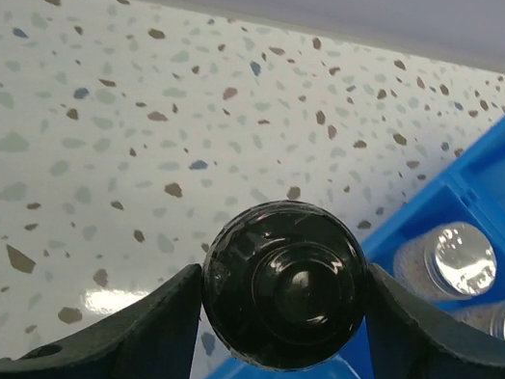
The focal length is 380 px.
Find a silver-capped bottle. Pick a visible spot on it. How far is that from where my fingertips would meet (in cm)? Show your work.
Where the fingertips would meet: pixel (286, 268), depth ~ 14.8 cm
Silver-capped bottle: pixel (445, 265), depth ~ 27.8 cm
Ahead = object depth - fingertip depth = 27.8 - 14.8 = 13.0 cm
Right of the fingertips ~ 11.1 cm
Down from the fingertips ~ 1.9 cm
Total distance = sqrt(ahead**2 + right**2 + down**2) = sqrt(13.0**2 + 11.1**2 + 1.9**2) = 17.2 cm
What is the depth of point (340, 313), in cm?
11.7
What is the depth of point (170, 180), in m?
0.395
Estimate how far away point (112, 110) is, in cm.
40.2
